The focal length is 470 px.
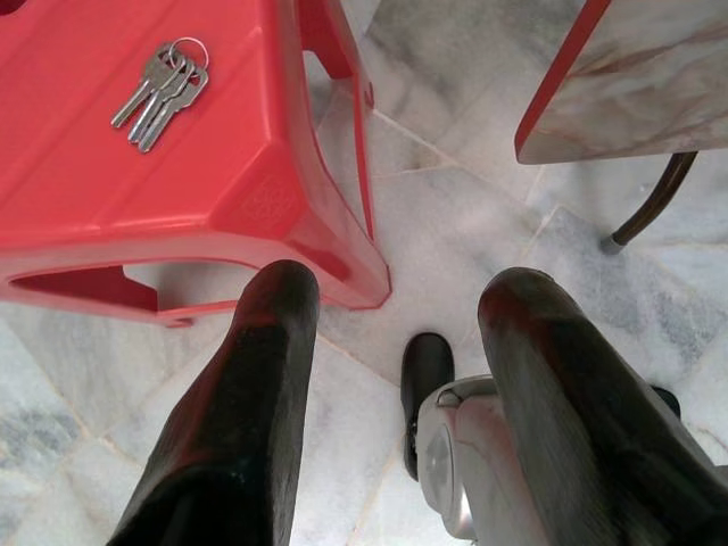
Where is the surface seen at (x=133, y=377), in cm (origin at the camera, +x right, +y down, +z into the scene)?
(-34.8, 14.9, 67.2)

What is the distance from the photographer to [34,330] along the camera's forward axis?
2.264 ft

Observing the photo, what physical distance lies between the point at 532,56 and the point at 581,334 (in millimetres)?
706

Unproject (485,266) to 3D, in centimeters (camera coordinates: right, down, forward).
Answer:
(16.1, -1.2, 65.2)

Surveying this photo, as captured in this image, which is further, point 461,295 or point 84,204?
point 461,295

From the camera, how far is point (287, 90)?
24.2 cm

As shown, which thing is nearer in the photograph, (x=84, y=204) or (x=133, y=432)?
(x=84, y=204)

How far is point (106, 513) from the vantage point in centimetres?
66.4

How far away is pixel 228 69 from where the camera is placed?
223 millimetres

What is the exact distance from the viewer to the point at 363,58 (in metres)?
0.687

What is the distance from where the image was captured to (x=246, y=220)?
0.759 feet

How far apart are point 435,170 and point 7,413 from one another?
0.732 meters

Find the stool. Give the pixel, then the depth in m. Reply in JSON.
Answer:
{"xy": [229, 171], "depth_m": 0.220}

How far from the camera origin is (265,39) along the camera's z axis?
232mm

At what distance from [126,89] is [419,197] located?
0.480m

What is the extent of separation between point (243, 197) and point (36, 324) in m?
0.652

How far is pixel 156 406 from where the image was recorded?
0.666 metres
